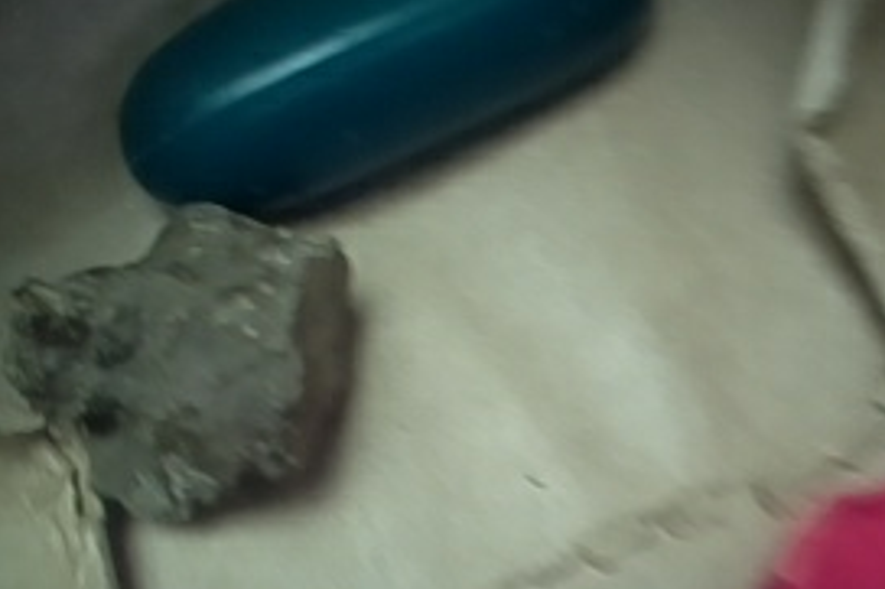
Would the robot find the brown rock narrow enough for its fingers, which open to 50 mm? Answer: Yes
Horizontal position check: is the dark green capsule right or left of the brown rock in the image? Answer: right
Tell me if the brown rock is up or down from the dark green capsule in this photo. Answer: down
